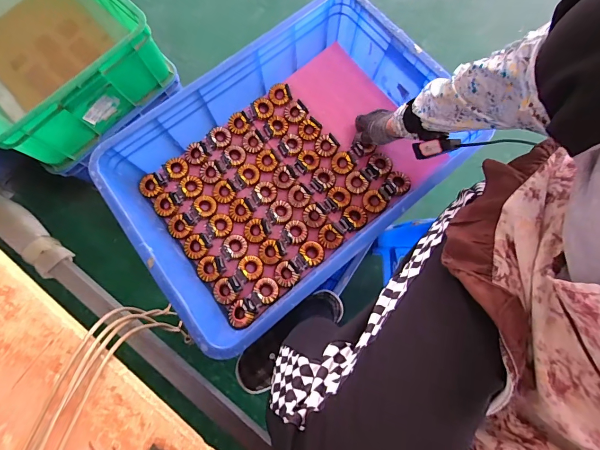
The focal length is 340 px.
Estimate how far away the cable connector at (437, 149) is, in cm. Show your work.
Endpoints: (413, 152), (462, 143)
True size ~ 7.9 cm
Apparent size = sqrt((462 - 413)**2 + (152 - 143)**2) = 50 px
Depth = focal length * true size / apparent size = 340 * 7.9 / 50 = 53.7 cm
